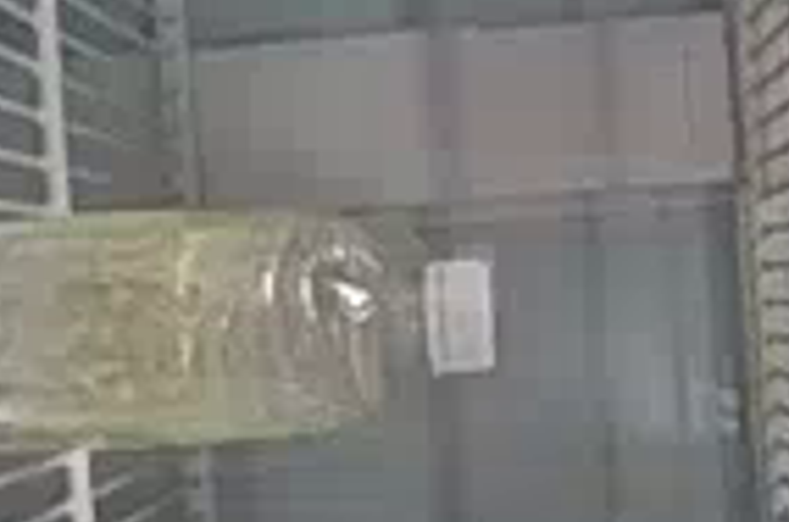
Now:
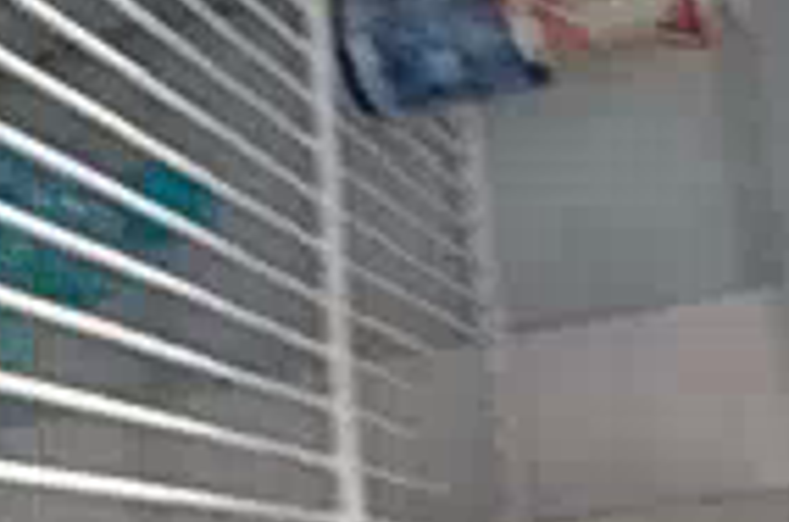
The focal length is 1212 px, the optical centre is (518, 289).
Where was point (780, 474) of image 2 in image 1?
[411, 192]
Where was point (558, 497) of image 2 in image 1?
[224, 199]
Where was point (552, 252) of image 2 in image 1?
out of view
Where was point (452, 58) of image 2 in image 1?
out of view
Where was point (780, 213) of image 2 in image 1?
out of view
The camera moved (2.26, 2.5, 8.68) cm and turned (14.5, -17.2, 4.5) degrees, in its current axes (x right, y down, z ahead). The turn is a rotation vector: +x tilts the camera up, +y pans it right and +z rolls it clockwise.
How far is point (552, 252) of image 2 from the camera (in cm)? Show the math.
In image 1: out of view, so can't triangulate
Estimated depth: about 55.0 cm
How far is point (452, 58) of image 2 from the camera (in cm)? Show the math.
In image 1: out of view, so can't triangulate
Estimated depth: about 39.7 cm
